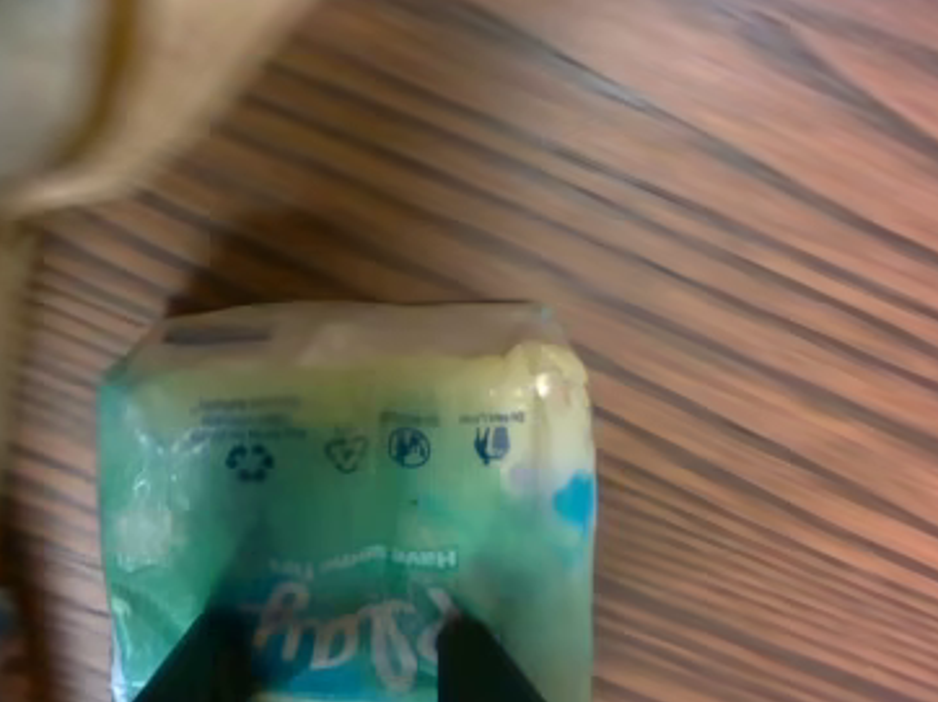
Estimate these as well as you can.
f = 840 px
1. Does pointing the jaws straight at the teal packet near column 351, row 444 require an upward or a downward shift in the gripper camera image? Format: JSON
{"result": "up"}
